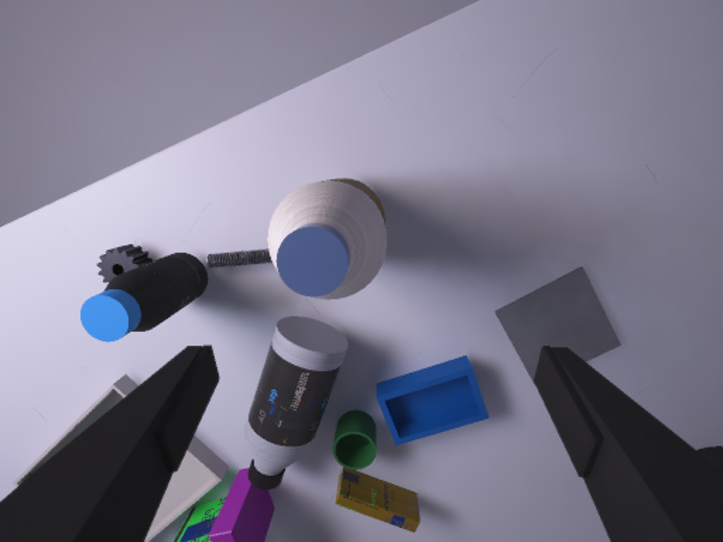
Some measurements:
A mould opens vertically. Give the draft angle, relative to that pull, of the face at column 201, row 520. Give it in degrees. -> 0°.
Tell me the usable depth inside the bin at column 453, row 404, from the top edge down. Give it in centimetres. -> 1.7 centimeters.
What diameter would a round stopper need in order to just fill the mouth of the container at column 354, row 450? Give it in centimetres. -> 3.2 centimeters.
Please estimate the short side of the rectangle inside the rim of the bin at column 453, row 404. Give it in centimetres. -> 3.8 centimeters.
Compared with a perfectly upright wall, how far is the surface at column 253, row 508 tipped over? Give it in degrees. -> 0°.
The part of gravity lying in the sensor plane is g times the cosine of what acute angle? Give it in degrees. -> 76°.
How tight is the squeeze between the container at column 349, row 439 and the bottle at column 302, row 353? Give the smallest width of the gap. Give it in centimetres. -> 1.6 centimeters.
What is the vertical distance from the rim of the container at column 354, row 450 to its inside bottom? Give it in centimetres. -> 2.5 centimeters.
